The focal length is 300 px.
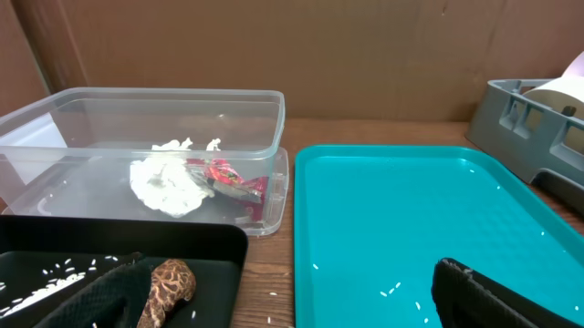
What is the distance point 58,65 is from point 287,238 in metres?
0.591

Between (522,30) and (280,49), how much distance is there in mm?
425

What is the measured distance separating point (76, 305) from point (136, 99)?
1.384 feet

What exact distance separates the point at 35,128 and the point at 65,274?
201mm

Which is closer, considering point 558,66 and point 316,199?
point 316,199

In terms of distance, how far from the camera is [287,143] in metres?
0.517

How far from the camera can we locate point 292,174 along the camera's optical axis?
0.429m

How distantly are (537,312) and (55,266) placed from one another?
0.363m

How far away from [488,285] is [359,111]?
55.4 cm

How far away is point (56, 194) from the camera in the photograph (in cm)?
31.7

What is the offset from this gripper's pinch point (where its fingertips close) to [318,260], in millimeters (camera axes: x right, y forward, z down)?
(27, 200, 62)

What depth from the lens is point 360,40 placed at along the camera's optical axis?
20.82 inches

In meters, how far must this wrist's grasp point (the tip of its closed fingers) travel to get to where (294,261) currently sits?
0.196

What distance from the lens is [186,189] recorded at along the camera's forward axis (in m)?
0.299

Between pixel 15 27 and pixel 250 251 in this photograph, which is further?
pixel 15 27

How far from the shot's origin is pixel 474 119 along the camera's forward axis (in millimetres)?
522

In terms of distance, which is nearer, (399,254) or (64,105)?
(399,254)

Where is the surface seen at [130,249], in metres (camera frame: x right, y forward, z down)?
(-0.162, 0.292, 0.084)

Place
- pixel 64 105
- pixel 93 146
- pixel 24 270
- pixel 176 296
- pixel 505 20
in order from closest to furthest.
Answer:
1. pixel 176 296
2. pixel 24 270
3. pixel 64 105
4. pixel 93 146
5. pixel 505 20

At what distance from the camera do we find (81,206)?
0.324 meters

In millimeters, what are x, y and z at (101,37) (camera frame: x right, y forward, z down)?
(-357, 548, -237)

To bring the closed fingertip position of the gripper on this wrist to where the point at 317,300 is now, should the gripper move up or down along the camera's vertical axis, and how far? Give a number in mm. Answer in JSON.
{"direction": "down", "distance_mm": 85}

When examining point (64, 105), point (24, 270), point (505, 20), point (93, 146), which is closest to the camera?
point (24, 270)

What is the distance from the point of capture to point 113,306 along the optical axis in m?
0.077

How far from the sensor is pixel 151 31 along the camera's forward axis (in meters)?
0.536

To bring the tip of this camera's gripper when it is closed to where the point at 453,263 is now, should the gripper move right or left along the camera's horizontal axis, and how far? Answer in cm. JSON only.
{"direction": "right", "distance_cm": 4.8}

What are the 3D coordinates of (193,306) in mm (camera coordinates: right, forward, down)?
(-84, 250, 120)
